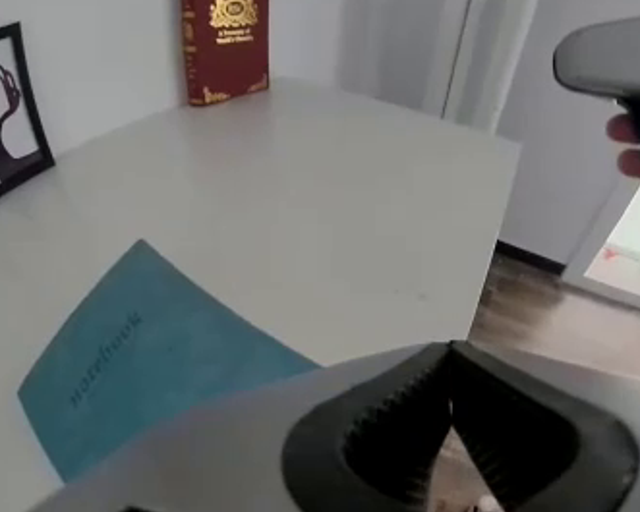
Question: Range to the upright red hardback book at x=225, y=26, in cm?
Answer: Around 46.1cm.

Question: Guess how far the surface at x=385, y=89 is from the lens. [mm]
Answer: Around 1001mm.

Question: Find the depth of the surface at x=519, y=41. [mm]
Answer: Around 518mm.

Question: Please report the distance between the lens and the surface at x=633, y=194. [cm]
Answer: Around 62.4cm.

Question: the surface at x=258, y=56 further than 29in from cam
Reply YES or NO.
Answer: NO.

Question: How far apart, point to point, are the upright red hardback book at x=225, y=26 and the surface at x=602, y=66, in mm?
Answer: Around 605mm.

